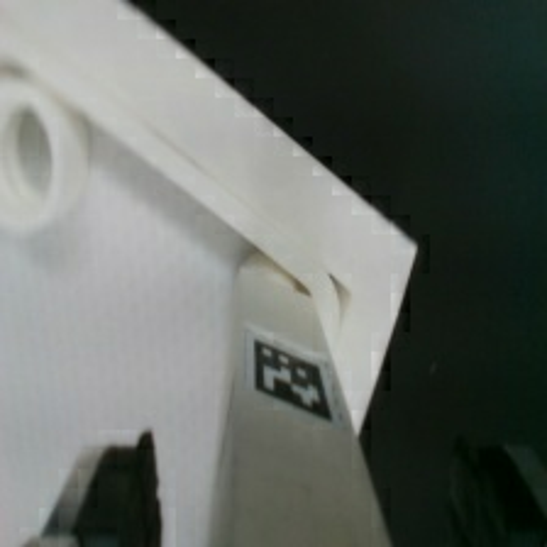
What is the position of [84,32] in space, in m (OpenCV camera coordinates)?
(-0.070, -0.048, 0.140)

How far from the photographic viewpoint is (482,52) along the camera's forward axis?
179 millimetres

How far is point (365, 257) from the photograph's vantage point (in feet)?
0.533

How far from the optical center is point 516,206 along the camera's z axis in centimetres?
19.1

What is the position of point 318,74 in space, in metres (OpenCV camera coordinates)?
(0.019, -0.049, 0.174)

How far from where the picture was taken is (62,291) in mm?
176

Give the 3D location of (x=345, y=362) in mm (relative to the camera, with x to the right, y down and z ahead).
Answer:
(29, 23, 167)

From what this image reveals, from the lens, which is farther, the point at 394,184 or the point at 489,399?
the point at 489,399

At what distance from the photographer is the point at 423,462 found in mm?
208

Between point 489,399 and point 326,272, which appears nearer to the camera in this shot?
point 326,272

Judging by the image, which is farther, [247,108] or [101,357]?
[101,357]

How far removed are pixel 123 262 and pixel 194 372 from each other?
0.044 m

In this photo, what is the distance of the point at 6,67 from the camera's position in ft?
0.463

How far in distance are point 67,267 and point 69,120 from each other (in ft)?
0.151

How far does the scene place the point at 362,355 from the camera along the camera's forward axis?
167mm

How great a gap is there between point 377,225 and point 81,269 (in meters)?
0.131

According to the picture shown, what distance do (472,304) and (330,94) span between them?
9.5cm

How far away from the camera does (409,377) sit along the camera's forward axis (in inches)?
7.86

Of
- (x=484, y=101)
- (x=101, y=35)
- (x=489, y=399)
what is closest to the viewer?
(x=101, y=35)

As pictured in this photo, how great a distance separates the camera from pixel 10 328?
0.176 meters

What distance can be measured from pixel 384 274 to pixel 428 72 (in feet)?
0.194

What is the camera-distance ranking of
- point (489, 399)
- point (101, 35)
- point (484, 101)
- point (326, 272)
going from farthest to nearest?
point (489, 399) > point (484, 101) > point (326, 272) > point (101, 35)

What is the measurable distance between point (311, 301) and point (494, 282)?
0.334 feet
